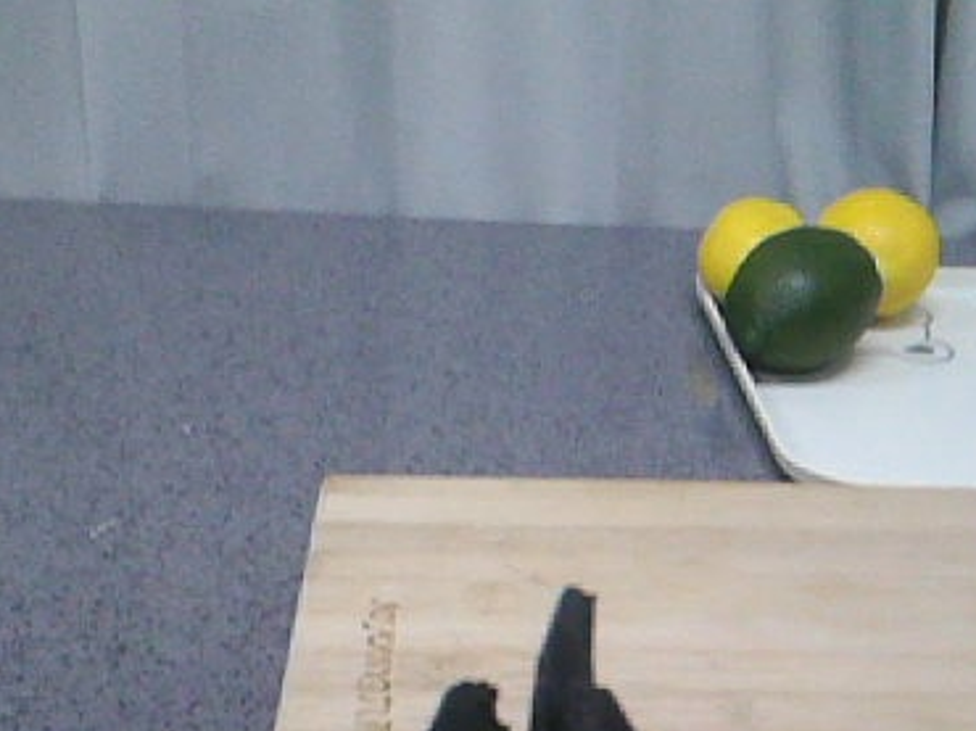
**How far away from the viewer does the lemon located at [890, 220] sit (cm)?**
66.2 centimetres.

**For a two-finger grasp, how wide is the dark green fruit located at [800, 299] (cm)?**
7.0 centimetres.

